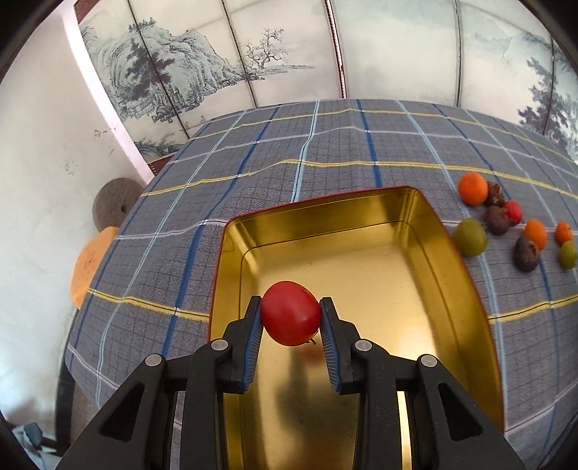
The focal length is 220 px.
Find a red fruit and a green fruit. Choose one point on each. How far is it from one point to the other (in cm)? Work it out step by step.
Red fruit: at (289, 309), depth ~ 10.2 cm
Green fruit: at (470, 237), depth ~ 15.0 cm
Gap in the image plane ~ 16.5 cm
Depth gap = 15.0 - 10.2 = 4.8 cm
Distance = sqrt(gap in the image plane**2 + depth gap**2) = sqrt(16.5**2 + 4.8**2) = 17.2 cm
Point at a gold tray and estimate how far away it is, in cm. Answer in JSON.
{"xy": [378, 252], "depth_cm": 19.3}
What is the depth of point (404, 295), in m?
0.164
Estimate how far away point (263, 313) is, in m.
0.107
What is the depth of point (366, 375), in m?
0.060
